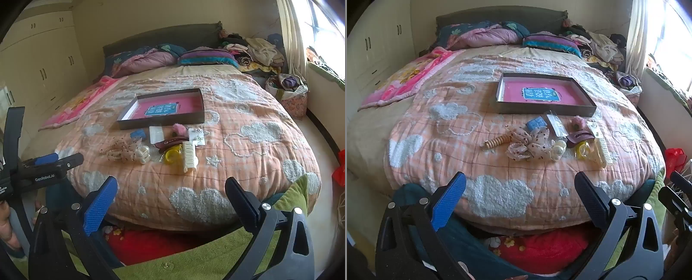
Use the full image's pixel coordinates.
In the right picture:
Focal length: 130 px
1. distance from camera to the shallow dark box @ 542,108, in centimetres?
Maybe 34.9 centimetres.
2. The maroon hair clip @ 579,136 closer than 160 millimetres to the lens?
Nope.
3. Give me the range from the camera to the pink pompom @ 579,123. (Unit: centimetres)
Its depth is about 32.0 centimetres.
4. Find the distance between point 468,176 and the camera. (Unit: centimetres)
It's roughly 24.6 centimetres from the lens.
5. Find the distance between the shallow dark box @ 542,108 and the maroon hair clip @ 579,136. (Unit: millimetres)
Around 123 millimetres.
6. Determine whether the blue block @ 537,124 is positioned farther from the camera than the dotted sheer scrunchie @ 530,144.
Yep.
